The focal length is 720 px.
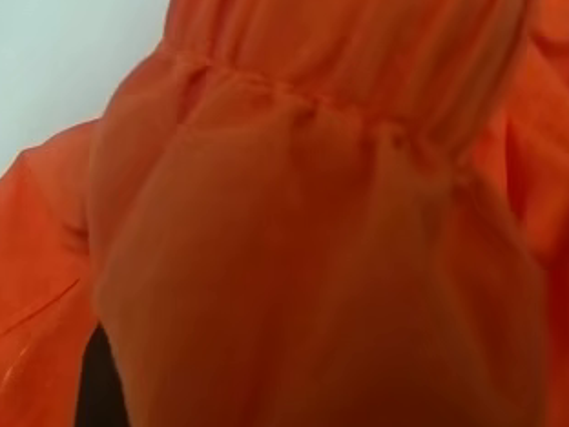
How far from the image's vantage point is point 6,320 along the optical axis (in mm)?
169

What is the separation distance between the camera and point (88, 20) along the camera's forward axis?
27.5 cm

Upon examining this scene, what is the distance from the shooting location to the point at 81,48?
270 millimetres

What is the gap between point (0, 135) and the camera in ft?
0.846

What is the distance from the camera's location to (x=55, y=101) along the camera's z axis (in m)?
0.261

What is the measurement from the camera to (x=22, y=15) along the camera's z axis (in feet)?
0.926

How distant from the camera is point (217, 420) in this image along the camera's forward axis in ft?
0.261
